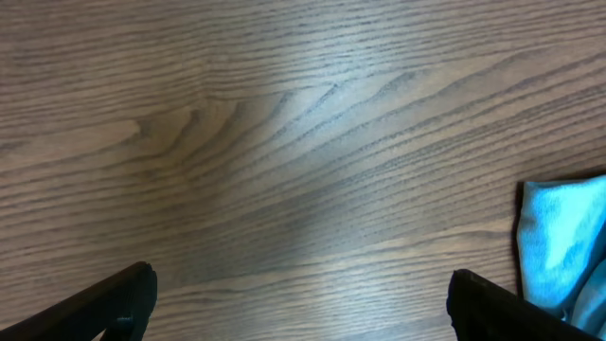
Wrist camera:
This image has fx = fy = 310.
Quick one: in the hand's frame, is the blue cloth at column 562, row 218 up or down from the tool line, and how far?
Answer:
55 mm down.
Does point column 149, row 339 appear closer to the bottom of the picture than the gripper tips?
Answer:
Yes.
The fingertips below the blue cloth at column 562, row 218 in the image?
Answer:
Yes.
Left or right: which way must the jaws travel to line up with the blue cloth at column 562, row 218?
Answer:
Right.
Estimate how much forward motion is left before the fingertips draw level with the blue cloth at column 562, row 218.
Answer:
About 112 mm.
